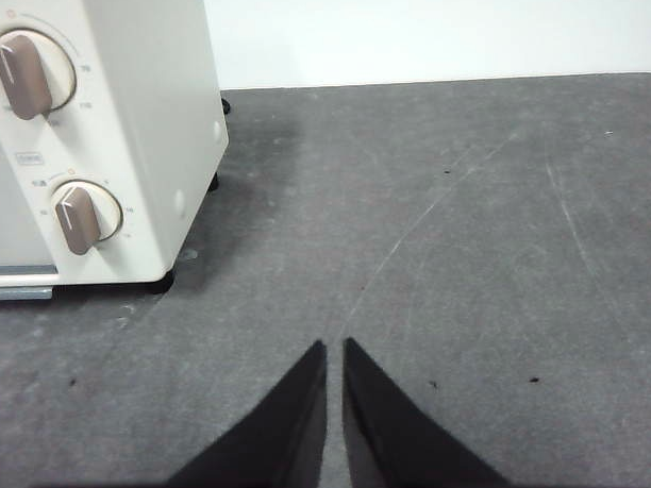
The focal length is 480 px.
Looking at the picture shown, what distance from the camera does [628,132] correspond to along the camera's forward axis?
1.666 feet

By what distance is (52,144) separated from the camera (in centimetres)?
24.0

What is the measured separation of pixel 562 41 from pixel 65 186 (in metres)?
0.642

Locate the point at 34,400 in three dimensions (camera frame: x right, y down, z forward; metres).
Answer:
(-0.154, 0.083, 0.257)

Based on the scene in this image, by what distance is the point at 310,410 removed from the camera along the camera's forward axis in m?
0.087

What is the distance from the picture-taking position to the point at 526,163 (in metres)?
0.459

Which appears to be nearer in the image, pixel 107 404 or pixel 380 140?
pixel 107 404

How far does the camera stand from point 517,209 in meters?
0.391

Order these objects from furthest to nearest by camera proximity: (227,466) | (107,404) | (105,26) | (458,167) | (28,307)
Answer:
(458,167), (28,307), (107,404), (105,26), (227,466)

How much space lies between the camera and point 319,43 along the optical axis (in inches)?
25.46

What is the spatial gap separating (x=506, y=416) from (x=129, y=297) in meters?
0.241

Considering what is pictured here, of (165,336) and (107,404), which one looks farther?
(165,336)

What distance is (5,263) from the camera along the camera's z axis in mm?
289

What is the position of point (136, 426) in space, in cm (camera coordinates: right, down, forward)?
(-9.3, 9.1, 24.1)

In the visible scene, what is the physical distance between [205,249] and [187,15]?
16.6 cm

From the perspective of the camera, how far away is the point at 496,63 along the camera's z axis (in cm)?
65.8

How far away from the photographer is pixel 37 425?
24.4cm

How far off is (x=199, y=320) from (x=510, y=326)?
7.44 inches

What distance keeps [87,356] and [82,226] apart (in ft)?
0.266

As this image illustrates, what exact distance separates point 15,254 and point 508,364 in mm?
289

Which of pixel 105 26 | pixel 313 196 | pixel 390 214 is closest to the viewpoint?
pixel 105 26

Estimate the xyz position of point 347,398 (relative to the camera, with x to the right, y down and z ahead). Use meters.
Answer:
(0.005, 0.033, 0.103)

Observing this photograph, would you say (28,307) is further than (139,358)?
Yes
